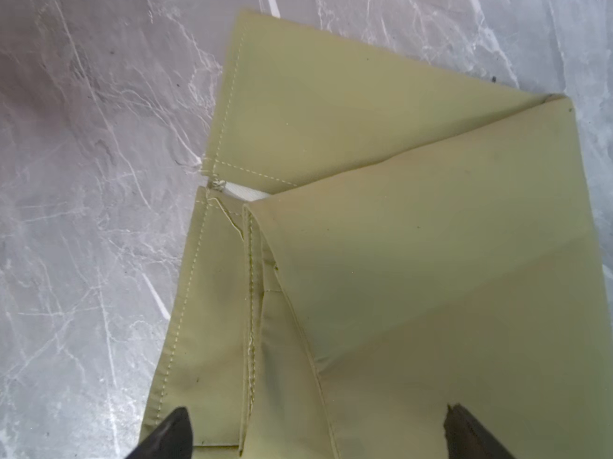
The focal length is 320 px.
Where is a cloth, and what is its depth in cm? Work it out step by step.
Location: (399, 290)
Edges: (185, 248), (612, 347)
Apparent size = √((612 - 185)² + (347 - 248)²) = 438 px
True size ≈ 23.6 cm
Distance from the camera = focal length · true size / apparent size = 320 · 23.6 / 438 = 17.2 cm
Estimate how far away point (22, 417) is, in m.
0.16
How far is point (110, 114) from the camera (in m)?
0.18
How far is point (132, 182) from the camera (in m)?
0.18
